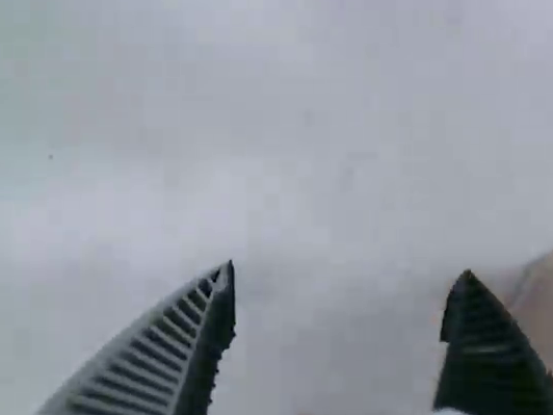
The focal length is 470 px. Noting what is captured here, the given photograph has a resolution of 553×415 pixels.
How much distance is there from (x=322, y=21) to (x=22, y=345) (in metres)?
0.154

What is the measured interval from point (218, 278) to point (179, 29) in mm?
86

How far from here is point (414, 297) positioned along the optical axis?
17.7 centimetres

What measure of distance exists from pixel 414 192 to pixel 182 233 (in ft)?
0.276

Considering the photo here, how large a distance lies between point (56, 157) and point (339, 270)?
10.6cm

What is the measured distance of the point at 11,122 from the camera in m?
0.153

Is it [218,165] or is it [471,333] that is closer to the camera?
[471,333]

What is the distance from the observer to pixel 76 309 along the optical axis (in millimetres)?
165

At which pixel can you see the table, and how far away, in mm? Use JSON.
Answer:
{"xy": [241, 99], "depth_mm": 159}

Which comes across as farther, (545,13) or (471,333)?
(545,13)

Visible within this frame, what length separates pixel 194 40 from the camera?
155 mm

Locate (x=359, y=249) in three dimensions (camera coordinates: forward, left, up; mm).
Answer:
(172, -30, -15)

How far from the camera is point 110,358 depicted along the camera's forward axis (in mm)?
90

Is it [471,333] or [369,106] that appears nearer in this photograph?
[471,333]

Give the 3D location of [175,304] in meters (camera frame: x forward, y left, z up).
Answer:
(0.106, 0.023, -0.022)

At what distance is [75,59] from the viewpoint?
152 millimetres

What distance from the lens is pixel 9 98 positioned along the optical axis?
15.2 cm

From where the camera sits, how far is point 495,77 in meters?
0.168
